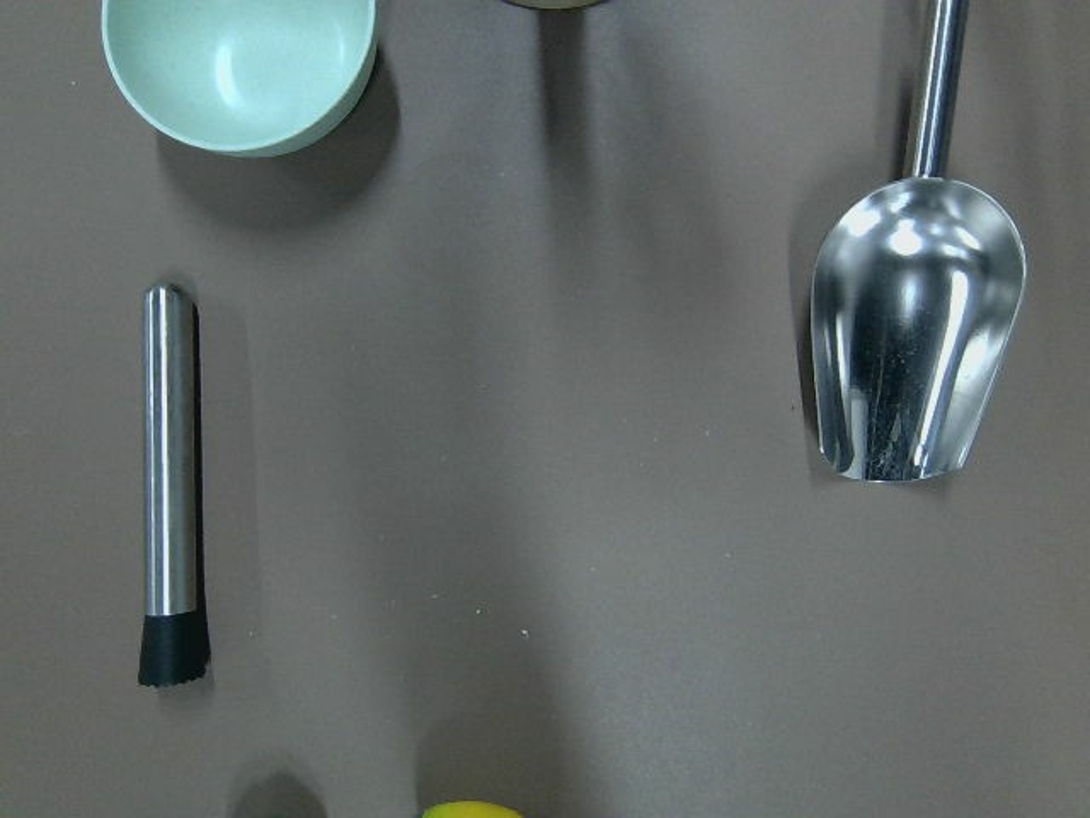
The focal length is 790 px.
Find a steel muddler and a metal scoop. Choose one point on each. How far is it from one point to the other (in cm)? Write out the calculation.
Steel muddler: at (171, 478), depth ≈ 40.7 cm
Metal scoop: at (918, 333), depth ≈ 37.8 cm
Difference across the image ≈ 38.0 cm
Depth difference = 40.7 - 37.8 = 2.9 cm
Straight-line distance = sqrt(difference across the image^2 + depth difference^2) = sqrt(38.0^2 + 2.9^2) = 38.1 cm
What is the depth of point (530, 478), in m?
0.42
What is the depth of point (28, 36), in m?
0.44
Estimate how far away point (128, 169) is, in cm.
43.4
